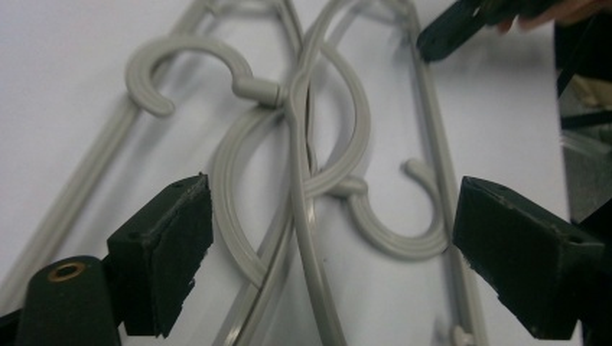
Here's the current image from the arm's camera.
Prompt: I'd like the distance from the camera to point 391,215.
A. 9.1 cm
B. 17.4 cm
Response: B

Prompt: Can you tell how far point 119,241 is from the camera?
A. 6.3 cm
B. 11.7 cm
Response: A

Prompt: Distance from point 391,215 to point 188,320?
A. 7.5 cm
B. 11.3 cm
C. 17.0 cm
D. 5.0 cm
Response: B

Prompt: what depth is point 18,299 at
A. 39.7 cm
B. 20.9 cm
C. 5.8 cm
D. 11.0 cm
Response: D

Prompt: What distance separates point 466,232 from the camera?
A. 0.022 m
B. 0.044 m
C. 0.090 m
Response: C

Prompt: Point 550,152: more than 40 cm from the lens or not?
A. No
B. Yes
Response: A

